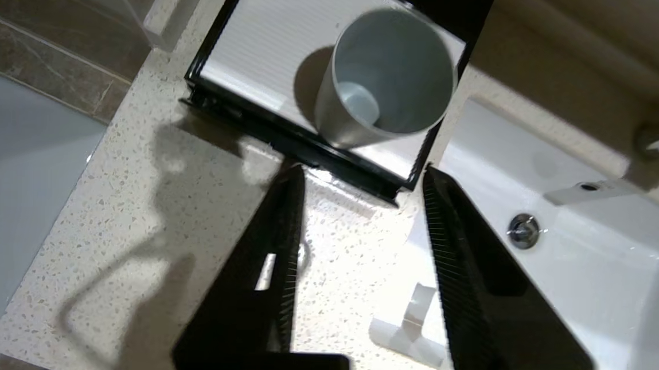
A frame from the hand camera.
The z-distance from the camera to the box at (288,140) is 32.1 cm.
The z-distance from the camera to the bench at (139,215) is 34.9 cm.
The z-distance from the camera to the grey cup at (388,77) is 28.6 cm.
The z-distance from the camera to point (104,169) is 34.6 cm.
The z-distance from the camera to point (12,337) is 32.3 cm.
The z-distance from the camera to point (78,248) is 33.8 cm.
